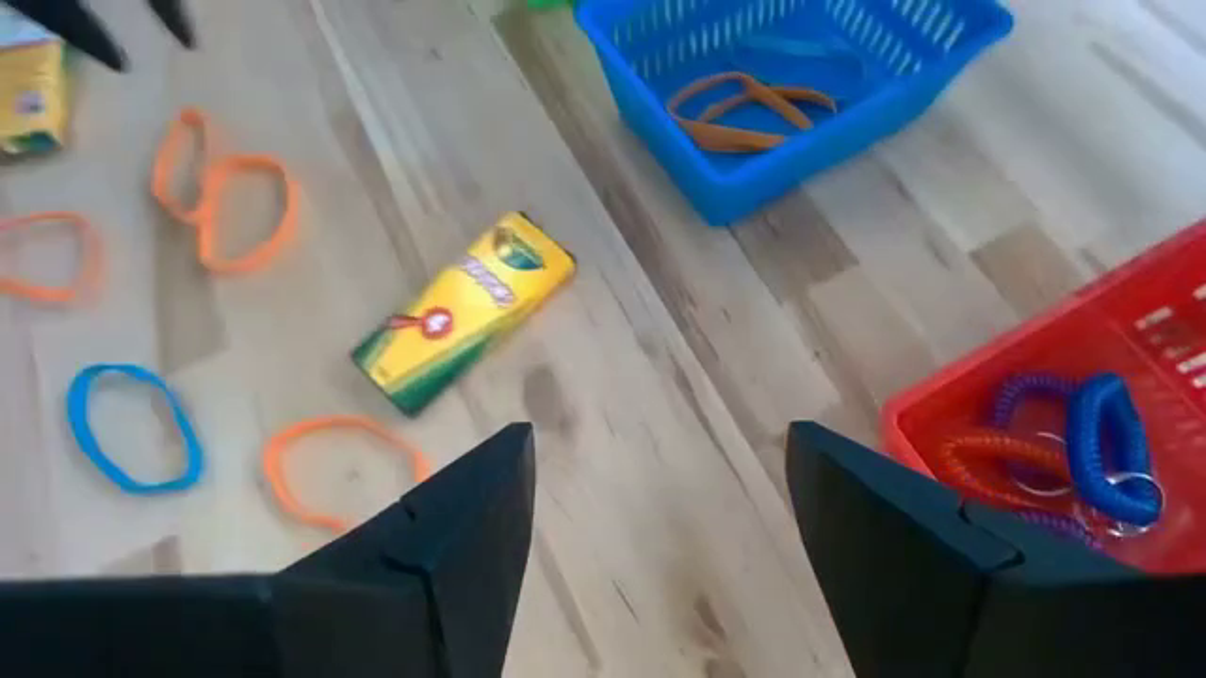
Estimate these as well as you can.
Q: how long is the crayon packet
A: About 0.097 meters.
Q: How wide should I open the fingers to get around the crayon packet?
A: About 0.039 meters.
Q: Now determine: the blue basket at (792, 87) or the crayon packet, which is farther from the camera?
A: The blue basket.
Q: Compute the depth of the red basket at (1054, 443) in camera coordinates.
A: About 0.234 meters.
